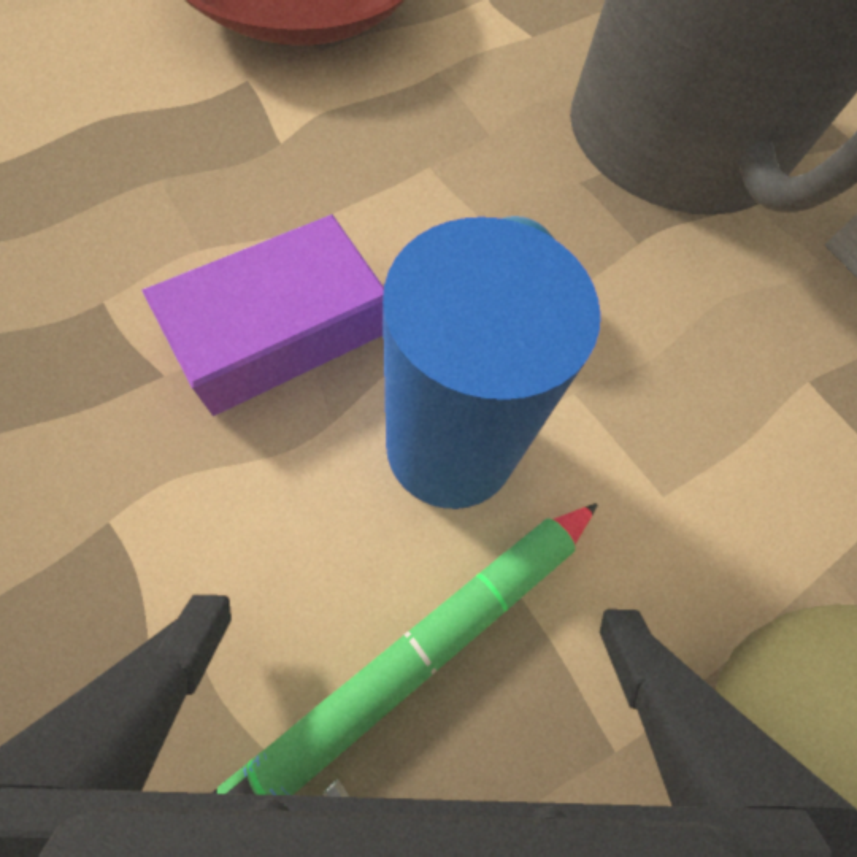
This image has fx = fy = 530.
Q1. Tell me whether the cylinder sits left of the fingers.
A1. no

Q2. How far do the fingertips need to slide left or right to match up with the block at 269,313? A rough figure will do.
A2. left: 4 cm

Q3. How far in front of the tool tip does the mug sit along the gripper's axis, ignoring sideways offset? A rough figure will do.
A3. roughly 8 cm

Q4. Report the depth value at the block at 269,313. A rough figure will do.
A4. roughly 14 cm

